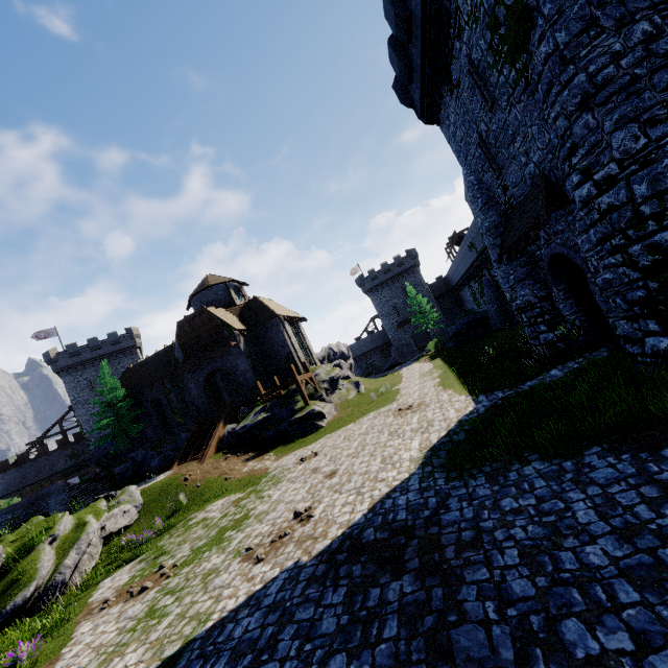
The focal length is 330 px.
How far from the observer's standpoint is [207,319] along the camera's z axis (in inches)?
1137

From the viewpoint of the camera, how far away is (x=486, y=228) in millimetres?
16734

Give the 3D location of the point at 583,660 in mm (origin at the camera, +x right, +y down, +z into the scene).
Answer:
(2457, 3206, 3283)

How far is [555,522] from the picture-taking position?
207 inches

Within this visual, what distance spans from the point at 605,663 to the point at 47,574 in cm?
1740

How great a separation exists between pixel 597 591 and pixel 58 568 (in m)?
17.3

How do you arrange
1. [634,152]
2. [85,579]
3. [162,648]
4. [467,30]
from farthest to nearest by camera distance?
[85,579] → [467,30] → [634,152] → [162,648]

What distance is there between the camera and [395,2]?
534 inches

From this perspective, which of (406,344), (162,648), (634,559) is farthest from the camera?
(406,344)

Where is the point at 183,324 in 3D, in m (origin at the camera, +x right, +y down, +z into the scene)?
(-13.29, -0.87, 29.44)

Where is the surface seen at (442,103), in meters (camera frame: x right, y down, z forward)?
(5.27, -11.23, 16.30)

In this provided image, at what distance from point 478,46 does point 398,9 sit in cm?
490

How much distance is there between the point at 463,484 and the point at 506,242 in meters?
11.1

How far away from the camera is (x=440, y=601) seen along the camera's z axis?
176 inches

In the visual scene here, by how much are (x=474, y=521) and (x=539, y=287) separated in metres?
12.6

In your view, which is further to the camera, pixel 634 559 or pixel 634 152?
pixel 634 152

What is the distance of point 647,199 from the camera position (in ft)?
23.7

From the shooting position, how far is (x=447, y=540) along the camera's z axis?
5.71 m

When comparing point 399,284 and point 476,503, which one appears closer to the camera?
point 476,503

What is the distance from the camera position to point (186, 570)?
9.36 metres

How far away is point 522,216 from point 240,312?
25404mm

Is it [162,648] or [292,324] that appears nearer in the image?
[162,648]

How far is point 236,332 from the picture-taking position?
28438mm
